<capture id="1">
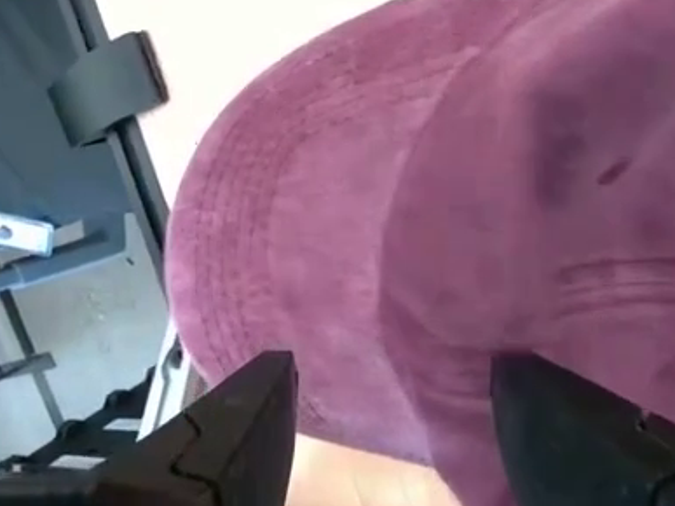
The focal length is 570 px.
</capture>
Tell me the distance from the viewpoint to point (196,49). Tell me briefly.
Point (196,49) sits 19 cm from the camera.

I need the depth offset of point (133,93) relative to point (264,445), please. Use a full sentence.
Taking point (264,445) as the reference, point (133,93) is farther away by 13 cm.

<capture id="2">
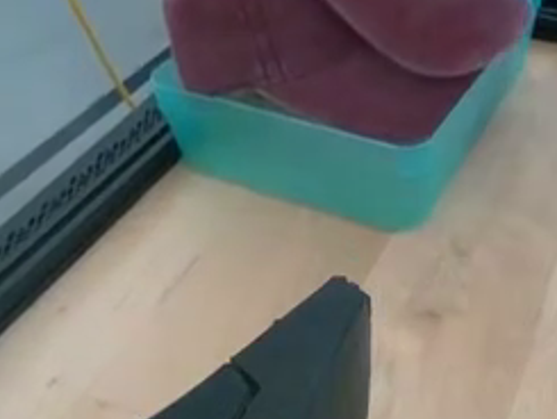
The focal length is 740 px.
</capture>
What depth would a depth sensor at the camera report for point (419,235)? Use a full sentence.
From where the picture was taken, point (419,235) is about 42 cm away.

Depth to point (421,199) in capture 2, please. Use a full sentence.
The photo places point (421,199) in capture 2 at a depth of 41 cm.

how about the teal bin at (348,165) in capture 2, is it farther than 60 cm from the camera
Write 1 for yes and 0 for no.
0

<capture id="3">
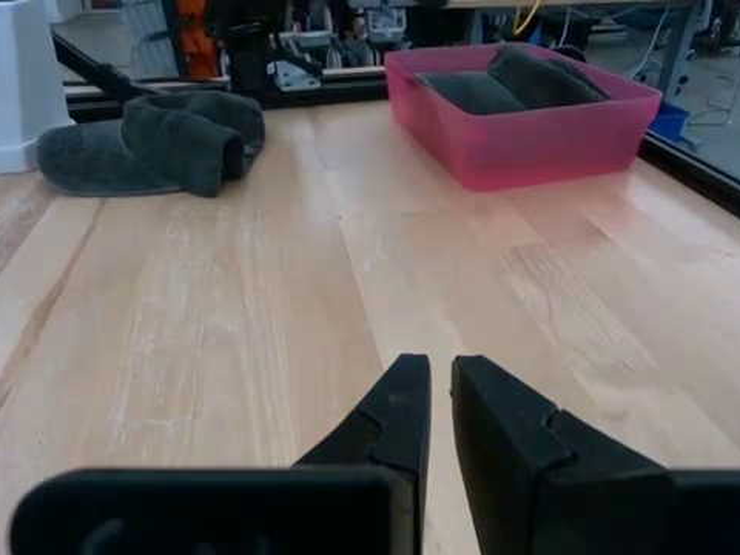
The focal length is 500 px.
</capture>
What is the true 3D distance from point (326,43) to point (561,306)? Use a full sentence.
Taking depth into account, point (326,43) and point (561,306) are 198 cm apart.

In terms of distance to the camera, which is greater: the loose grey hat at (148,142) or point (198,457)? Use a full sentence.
As for the loose grey hat at (148,142) and point (198,457), the farther away is the loose grey hat at (148,142).

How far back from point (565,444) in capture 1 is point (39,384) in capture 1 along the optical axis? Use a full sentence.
Depth-wise, point (39,384) in capture 1 exceeds point (565,444) in capture 1 by 146 cm.

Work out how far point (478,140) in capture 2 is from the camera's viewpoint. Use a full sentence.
The z-distance from the camera to point (478,140) in capture 2 is 48 cm.

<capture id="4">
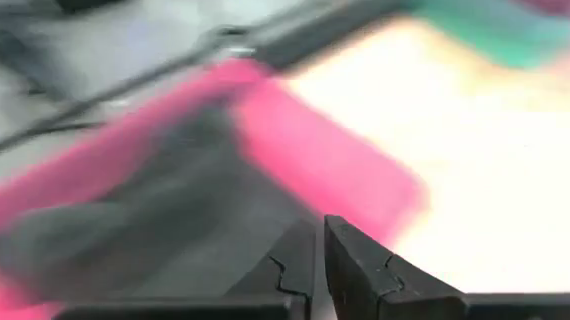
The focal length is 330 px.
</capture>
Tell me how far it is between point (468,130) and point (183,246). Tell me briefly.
The 3D distance between point (468,130) and point (183,246) comes to 28 cm.

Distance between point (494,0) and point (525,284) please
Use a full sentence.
Taking depth into account, point (494,0) and point (525,284) are 32 cm apart.

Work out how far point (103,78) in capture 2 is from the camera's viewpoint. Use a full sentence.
The distance from the camera to point (103,78) in capture 2 comes out to 237 cm.

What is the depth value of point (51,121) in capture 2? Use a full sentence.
The distance from the camera to point (51,121) in capture 2 is 221 cm.

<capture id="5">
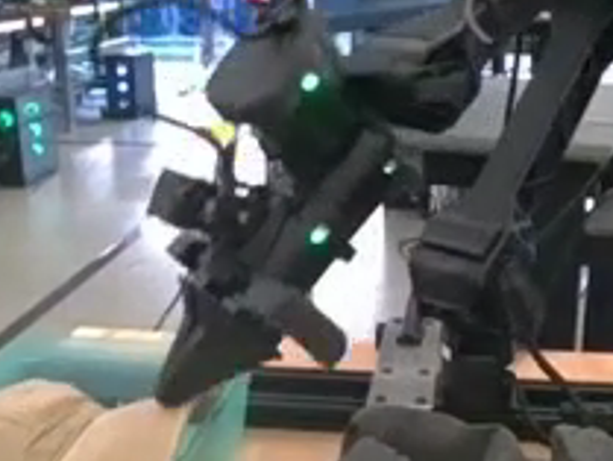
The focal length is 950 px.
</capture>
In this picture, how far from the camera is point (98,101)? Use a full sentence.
The distance from the camera to point (98,101) comes out to 575 cm.

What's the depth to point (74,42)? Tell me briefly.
The depth at point (74,42) is 567 cm.

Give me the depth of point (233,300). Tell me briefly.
Along the camera's viewing axis, point (233,300) is 55 cm out.

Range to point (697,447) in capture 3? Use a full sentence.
From the lens, point (697,447) in capture 3 is about 22 cm away.

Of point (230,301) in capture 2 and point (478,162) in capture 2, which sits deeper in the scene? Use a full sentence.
Between point (230,301) in capture 2 and point (478,162) in capture 2, the object deeper in the scene is point (478,162) in capture 2.

